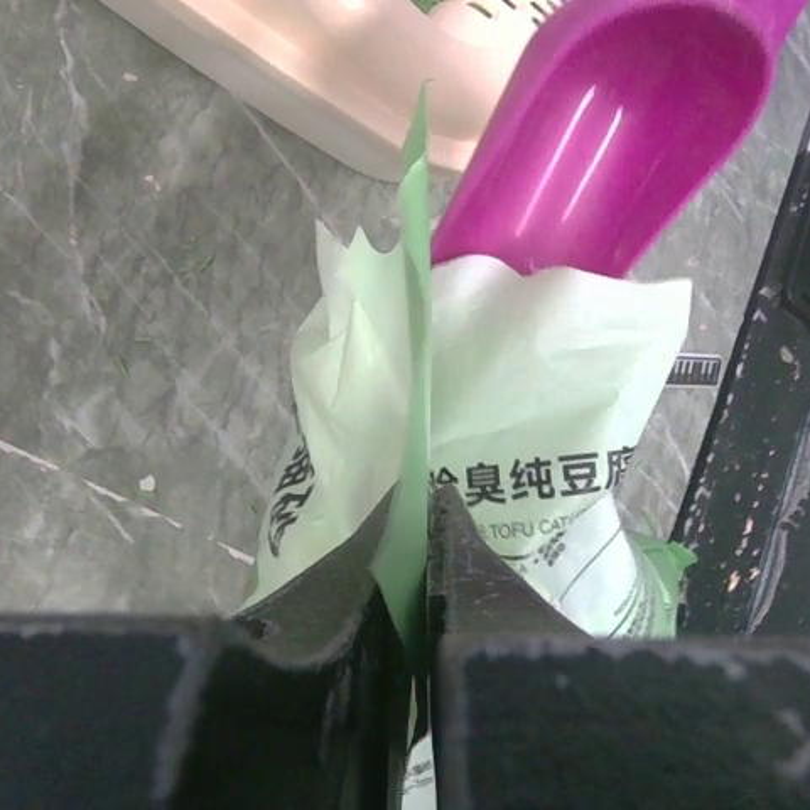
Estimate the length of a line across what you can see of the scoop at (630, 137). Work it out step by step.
Real size ≈ 5.7 cm
Edges: (512, 78), (710, 177)
Size in pixels = √((710 - 512)² + (177 - 78)²) = 221 px
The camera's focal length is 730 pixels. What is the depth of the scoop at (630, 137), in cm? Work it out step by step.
Depth = focal length · real size / size in pixels = 730 · 5.7 / 221 = 18.8 cm
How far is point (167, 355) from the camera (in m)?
0.308
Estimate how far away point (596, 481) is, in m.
0.195
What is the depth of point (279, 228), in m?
0.335
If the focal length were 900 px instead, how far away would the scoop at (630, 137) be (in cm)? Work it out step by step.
Depth = focal length · real size / size in pixels = 900 · 5.7 / 221 = 23.2 cm
